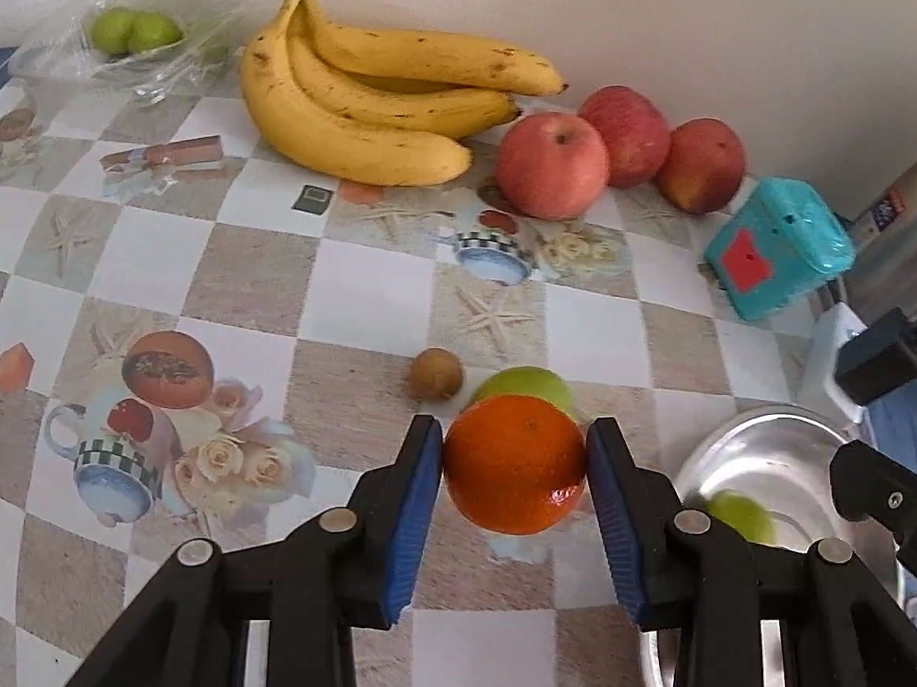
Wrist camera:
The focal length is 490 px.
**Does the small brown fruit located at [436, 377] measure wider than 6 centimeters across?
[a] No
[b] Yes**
[a] No

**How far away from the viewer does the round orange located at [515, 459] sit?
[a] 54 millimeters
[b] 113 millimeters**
[b] 113 millimeters

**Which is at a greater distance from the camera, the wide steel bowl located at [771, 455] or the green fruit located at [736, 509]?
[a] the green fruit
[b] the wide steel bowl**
[b] the wide steel bowl

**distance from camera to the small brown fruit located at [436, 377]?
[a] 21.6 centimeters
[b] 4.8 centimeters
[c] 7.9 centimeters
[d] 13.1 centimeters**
[a] 21.6 centimeters

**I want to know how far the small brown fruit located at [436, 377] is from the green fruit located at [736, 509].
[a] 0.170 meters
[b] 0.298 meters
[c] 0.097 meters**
[a] 0.170 meters

